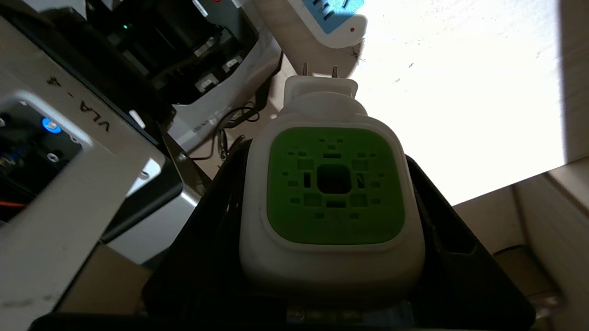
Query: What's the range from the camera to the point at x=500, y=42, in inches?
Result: 9.7
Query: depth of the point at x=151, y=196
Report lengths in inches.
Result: 13.8
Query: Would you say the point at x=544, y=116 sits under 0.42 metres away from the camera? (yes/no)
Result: Yes.
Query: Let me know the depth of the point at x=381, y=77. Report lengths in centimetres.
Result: 27.0
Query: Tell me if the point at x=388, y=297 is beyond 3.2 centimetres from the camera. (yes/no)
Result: Yes.
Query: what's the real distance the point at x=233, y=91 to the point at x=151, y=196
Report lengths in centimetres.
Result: 56.7
